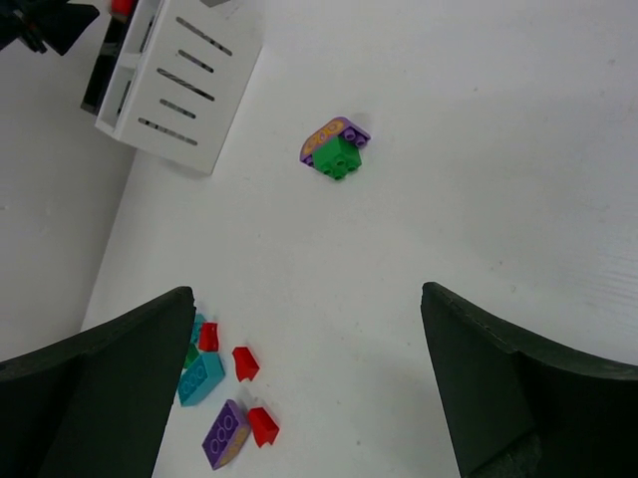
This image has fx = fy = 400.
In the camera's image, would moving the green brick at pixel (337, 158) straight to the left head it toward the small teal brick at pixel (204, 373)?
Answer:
yes
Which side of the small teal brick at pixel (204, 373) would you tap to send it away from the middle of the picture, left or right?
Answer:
right
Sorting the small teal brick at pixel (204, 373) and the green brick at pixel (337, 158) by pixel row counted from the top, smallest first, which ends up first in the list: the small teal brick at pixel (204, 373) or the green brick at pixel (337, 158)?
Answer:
the green brick
